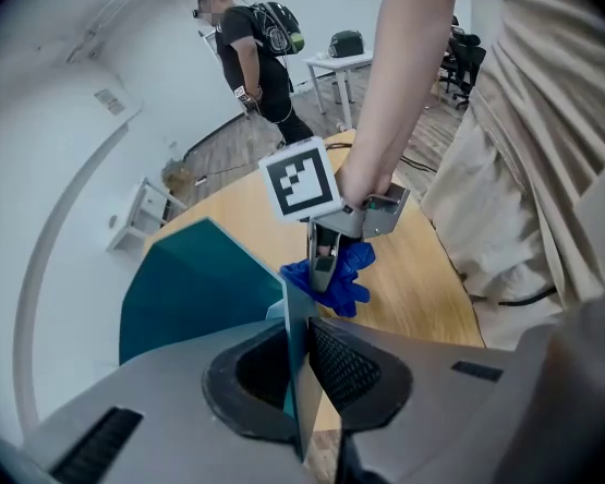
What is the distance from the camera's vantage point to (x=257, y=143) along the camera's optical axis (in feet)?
7.407

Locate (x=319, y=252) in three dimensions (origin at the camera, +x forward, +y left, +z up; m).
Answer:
(0.199, -0.021, -0.013)

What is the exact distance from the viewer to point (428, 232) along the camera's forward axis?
34.9 cm

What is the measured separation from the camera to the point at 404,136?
0.152m

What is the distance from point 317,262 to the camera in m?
0.199

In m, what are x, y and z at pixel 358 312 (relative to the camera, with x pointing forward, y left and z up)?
(0.338, -0.122, -0.155)

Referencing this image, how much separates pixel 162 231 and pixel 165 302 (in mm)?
786

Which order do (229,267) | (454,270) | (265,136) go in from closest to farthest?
1. (229,267)
2. (454,270)
3. (265,136)

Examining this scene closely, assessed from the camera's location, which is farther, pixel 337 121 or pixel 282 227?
pixel 337 121

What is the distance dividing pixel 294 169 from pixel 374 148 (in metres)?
0.090

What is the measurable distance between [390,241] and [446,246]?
0.136 meters

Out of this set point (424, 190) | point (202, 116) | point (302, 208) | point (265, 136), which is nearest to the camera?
point (302, 208)

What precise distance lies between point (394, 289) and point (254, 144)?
270.3 cm

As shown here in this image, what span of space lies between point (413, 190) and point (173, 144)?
14.600 ft

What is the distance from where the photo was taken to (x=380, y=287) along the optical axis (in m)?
0.342

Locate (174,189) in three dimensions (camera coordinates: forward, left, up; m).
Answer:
(2.582, 2.410, 0.989)

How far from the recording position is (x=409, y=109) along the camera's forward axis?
12.8cm

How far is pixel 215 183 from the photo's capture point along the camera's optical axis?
7.121ft

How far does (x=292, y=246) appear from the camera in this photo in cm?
44.9

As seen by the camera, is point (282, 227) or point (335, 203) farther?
point (282, 227)

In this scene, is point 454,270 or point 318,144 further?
point 454,270

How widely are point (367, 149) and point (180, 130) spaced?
4336mm

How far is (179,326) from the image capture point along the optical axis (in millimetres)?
168
